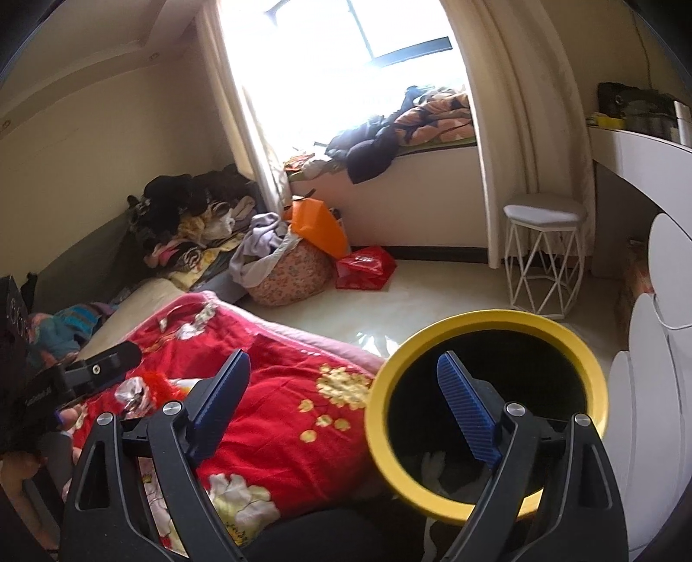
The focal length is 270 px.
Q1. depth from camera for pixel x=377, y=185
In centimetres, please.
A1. It's roughly 144 centimeters from the lens.

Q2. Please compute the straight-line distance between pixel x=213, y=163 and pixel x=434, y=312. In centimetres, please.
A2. The distance is about 253 centimeters.

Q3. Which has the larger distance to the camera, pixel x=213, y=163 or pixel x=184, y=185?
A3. Pixel x=213, y=163 is the more distant one.

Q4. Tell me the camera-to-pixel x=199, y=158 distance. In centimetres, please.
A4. The camera is 219 centimeters from pixel x=199, y=158.

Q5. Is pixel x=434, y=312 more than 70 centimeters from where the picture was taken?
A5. yes

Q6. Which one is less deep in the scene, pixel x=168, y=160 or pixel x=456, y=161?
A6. The nearer one is pixel x=456, y=161.

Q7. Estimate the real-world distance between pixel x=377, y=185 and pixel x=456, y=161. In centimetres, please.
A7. Around 49 centimeters.

